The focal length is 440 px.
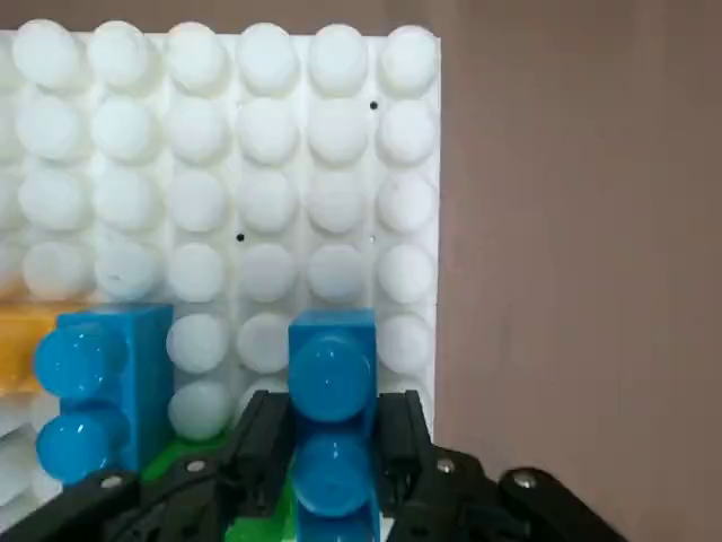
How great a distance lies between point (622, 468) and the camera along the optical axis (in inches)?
9.49

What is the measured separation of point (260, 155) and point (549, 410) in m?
0.200

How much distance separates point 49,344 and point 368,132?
0.150 meters

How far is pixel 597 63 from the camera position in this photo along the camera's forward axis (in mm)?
227

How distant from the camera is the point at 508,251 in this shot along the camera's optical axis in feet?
0.761

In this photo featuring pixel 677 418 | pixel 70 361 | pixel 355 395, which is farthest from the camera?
pixel 677 418

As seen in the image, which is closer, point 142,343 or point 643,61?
point 142,343

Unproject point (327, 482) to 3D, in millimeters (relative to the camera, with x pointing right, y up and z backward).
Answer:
(-11, -62, -129)

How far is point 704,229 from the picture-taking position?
9.19 inches

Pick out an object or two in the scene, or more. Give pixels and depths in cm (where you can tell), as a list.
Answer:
- blue block [329, 372]: 13.1 cm
- green block [261, 527]

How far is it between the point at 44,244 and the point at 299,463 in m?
0.153

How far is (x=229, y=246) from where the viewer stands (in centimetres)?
20.3

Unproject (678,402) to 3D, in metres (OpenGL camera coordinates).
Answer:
(0.174, -0.070, -0.239)

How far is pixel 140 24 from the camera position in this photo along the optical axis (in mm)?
219

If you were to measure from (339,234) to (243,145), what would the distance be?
5.8 cm

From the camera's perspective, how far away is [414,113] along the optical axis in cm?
18.9

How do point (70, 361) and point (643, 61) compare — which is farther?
point (643, 61)

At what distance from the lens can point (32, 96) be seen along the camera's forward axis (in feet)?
0.638
